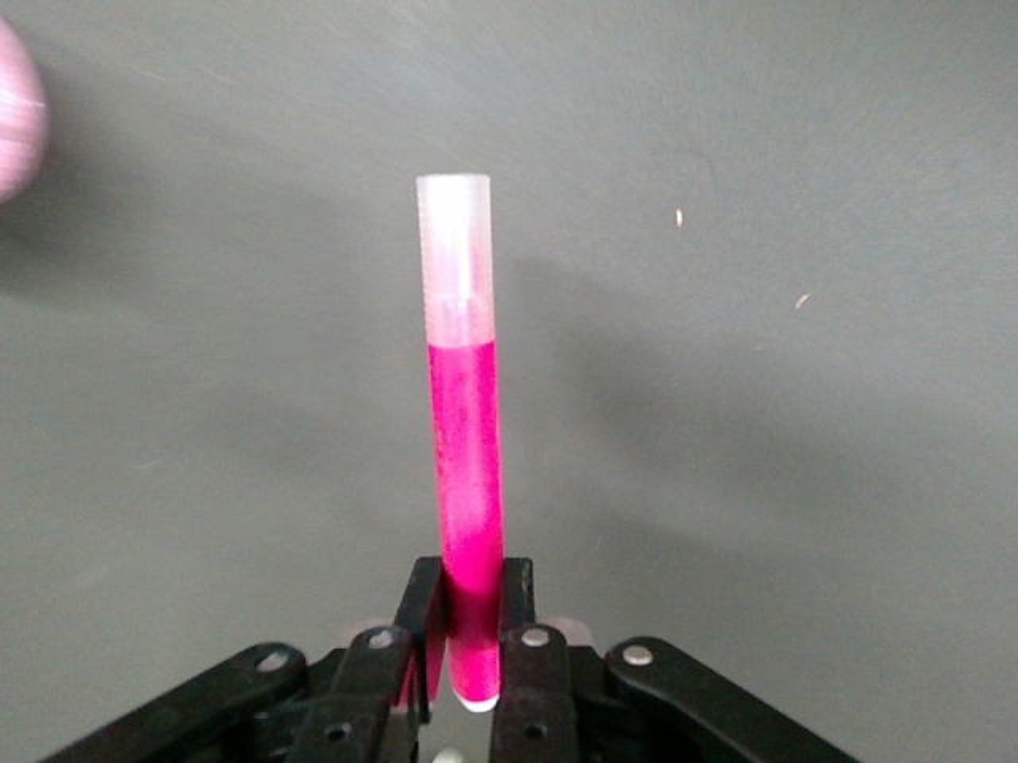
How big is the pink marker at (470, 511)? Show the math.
Real span ≈ 12.7 cm
Endpoints: (452, 176), (482, 709)
Apparent span = sqrt((482 - 452)^2 + (709 - 176)^2) = 534 px
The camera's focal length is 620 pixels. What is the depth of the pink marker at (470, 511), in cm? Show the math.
Distance from the camera = focal length * real span / apparent span = 620 * 12.7 / 534 = 14.7 cm
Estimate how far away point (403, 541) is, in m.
0.28
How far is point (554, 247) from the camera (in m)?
0.23
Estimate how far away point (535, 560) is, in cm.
27.5
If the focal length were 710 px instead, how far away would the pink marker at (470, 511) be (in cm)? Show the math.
Distance from the camera = focal length * real span / apparent span = 710 * 12.7 / 534 = 16.9 cm
